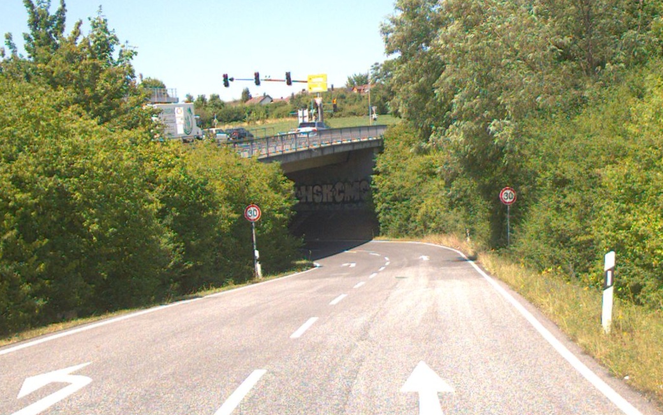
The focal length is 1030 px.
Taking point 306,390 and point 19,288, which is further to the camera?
point 19,288

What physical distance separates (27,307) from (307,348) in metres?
7.25

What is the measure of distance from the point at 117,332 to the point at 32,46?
19.5 m

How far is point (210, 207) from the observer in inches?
1290

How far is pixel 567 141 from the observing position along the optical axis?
76.9 feet

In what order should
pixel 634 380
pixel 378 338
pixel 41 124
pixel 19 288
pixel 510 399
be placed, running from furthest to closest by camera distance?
pixel 41 124 > pixel 19 288 > pixel 378 338 > pixel 634 380 > pixel 510 399

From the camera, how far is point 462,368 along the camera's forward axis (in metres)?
10.7

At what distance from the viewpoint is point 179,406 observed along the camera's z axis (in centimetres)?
874

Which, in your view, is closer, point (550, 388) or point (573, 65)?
point (550, 388)

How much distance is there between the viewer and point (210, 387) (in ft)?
31.7

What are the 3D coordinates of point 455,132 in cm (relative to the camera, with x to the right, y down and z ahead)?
(428, -245, 3527)

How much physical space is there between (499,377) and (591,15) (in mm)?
23054

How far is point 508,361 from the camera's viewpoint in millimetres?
10981

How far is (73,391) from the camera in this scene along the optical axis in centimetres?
955

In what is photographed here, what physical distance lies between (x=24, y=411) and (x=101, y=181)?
40.1 ft

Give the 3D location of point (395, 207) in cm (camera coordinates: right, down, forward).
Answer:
(429, -2, 6894)

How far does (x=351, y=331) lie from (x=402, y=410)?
6.06m

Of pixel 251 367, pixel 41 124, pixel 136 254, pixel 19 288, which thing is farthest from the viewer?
pixel 136 254

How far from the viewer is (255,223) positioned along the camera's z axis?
40.8 meters

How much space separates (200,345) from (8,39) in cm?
2150

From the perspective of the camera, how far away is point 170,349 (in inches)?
499

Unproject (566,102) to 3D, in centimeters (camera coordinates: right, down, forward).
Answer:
(683, -290, 2957)

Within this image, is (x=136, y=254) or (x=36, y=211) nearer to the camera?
(x=36, y=211)
